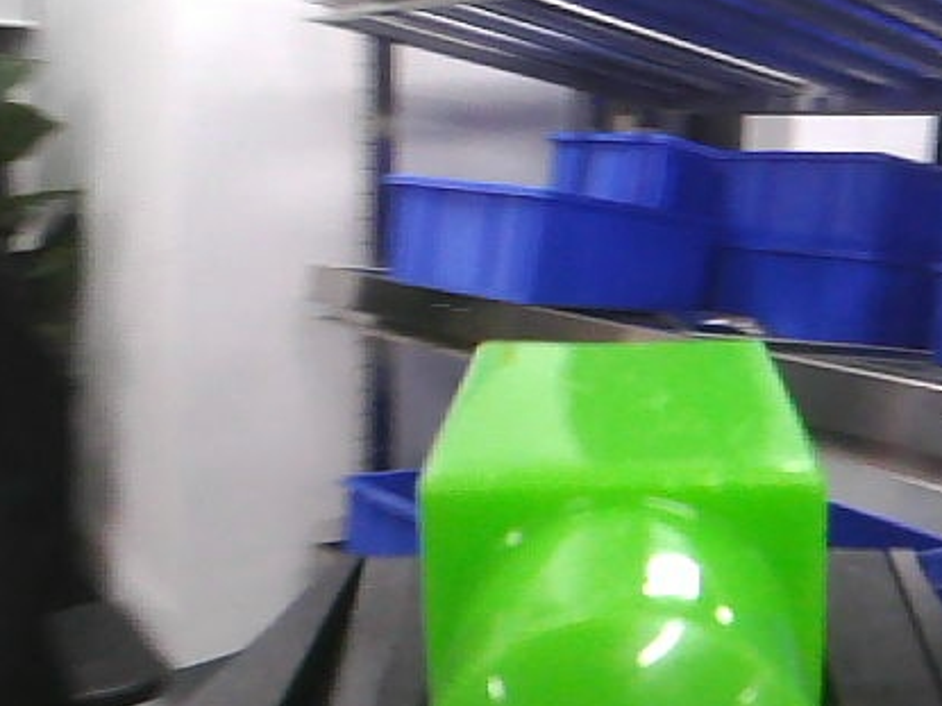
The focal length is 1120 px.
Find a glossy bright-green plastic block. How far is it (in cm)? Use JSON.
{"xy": [620, 498], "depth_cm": 8.8}
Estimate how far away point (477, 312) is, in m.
1.869
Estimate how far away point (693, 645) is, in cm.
8.0
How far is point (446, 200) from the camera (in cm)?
191.2
